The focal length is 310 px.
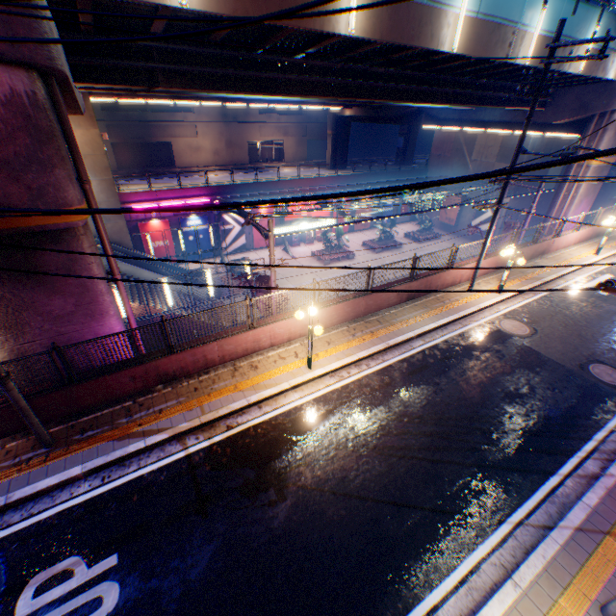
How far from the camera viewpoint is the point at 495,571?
5988mm

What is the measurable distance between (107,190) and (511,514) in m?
27.3

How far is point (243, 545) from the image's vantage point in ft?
20.5

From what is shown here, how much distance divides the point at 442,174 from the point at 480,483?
138 feet

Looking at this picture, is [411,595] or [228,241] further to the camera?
[228,241]

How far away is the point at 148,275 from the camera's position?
21.8m

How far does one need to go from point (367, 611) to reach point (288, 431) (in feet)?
13.0

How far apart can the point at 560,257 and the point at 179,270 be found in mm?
27933

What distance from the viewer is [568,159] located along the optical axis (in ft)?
6.17

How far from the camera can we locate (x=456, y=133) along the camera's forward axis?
37.6 m

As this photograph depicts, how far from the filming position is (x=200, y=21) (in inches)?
135

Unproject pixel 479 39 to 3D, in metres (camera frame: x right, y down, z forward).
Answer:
(6.84, -10.67, 12.26)

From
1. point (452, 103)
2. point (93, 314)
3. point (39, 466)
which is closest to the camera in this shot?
point (39, 466)

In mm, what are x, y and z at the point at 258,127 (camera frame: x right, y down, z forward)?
(-7735, -28162, 48062)

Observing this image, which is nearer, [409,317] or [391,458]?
[391,458]

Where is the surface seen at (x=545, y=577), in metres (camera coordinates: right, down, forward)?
(4.44, 5.05, 5.76)

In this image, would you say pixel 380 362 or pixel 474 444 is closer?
pixel 474 444

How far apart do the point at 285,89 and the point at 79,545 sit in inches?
616

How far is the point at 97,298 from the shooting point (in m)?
8.98

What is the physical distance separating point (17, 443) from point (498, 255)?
20.4 m

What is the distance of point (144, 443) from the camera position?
310 inches

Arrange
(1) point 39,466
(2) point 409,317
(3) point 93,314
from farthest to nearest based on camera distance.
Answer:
(2) point 409,317
(3) point 93,314
(1) point 39,466

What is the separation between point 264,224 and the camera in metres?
33.7
